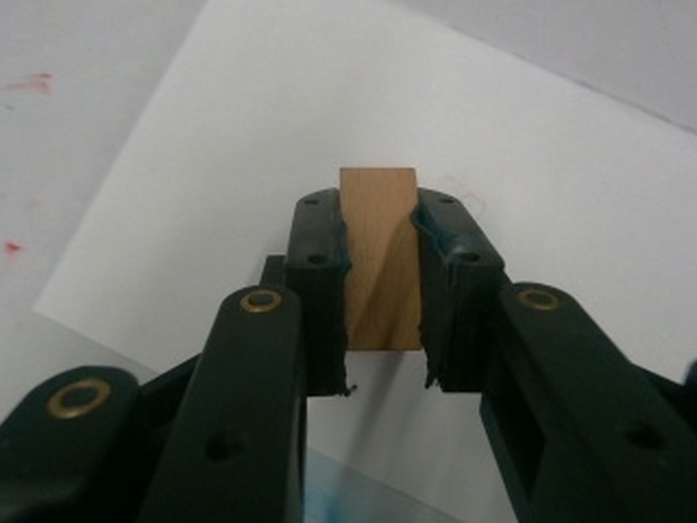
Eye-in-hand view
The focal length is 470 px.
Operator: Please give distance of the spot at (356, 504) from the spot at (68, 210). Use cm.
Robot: 9.9
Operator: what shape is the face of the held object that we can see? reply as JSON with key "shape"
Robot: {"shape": "rectangle"}
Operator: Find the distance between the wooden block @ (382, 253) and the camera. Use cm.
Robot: 10.1
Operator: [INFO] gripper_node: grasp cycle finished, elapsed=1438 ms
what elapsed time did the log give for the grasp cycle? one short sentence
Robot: The grasp cycle took 1438 ms.
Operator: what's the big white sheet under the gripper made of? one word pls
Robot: Paper
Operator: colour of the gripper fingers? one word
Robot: Black
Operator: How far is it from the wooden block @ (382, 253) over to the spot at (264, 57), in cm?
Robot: 6.3
